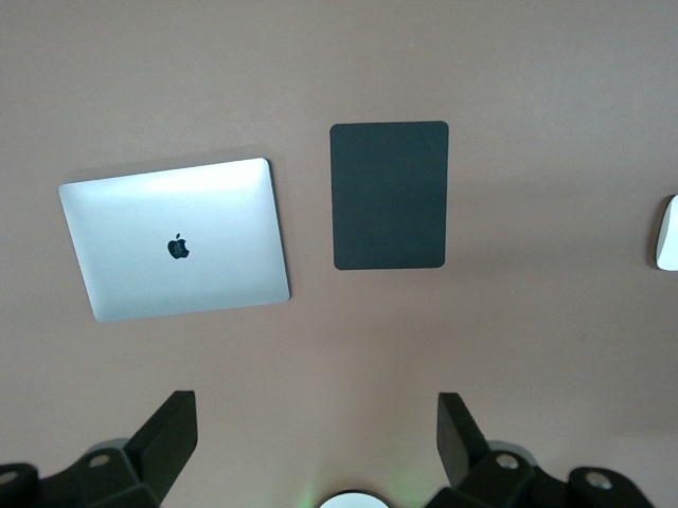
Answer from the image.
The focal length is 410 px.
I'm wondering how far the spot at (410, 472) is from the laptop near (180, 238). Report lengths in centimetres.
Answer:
53.9 centimetres
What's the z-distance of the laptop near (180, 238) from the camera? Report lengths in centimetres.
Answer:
59.7 centimetres
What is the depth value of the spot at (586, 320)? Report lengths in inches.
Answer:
24.9 inches
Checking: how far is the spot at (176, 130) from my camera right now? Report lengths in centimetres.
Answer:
57.0 centimetres
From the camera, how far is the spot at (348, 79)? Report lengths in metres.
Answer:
0.554 metres
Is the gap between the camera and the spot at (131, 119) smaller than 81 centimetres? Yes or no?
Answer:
Yes
